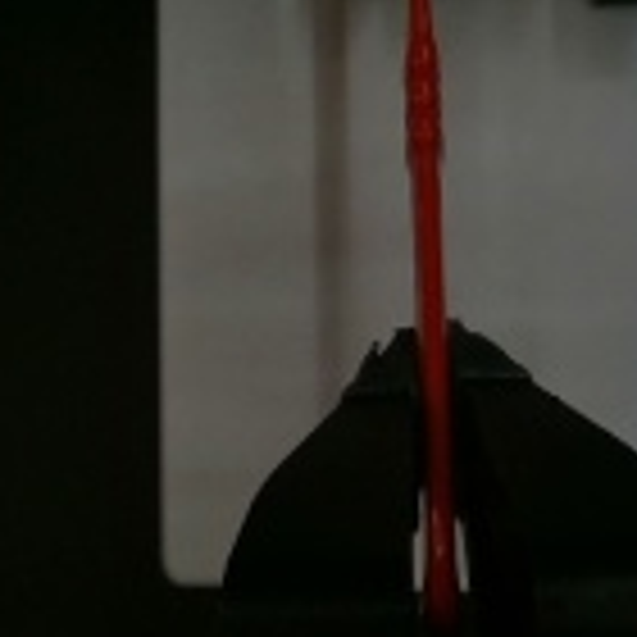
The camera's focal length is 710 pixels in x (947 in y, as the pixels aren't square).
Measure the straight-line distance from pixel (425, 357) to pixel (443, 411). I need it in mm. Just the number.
8
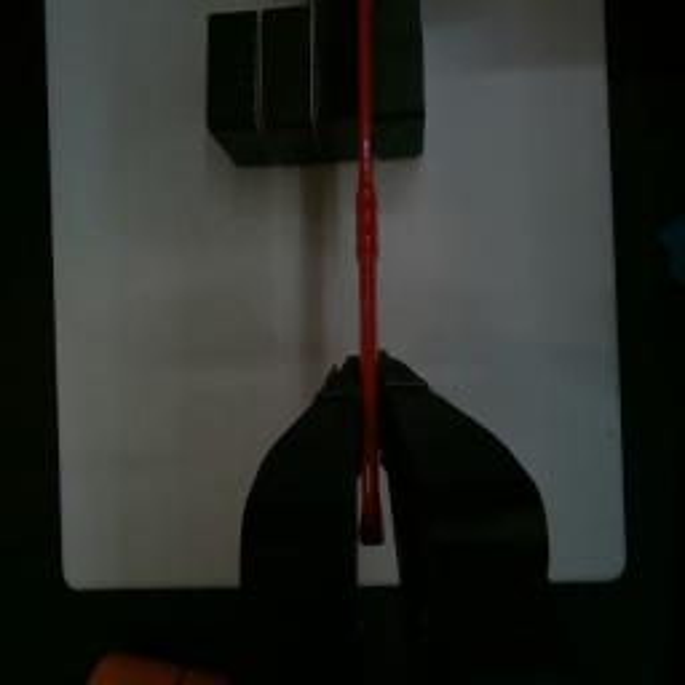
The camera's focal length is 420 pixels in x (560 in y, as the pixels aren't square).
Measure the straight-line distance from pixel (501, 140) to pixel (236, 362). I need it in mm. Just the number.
150
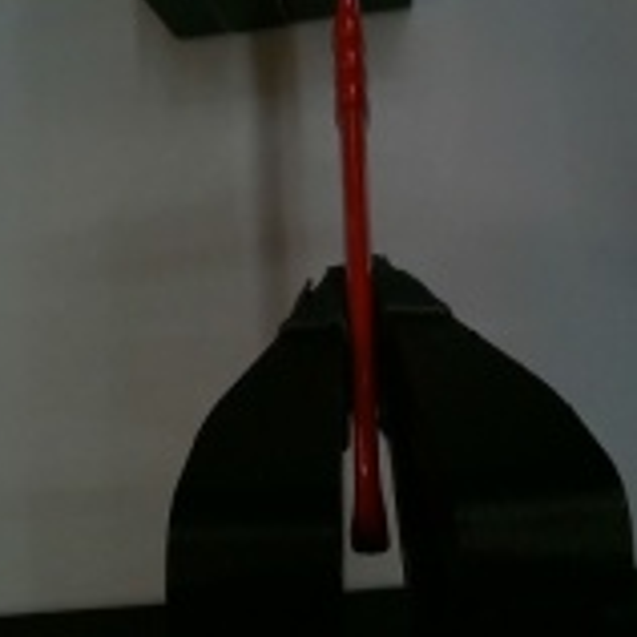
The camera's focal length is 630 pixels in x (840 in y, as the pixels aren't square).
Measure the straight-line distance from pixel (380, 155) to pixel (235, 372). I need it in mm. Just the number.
79
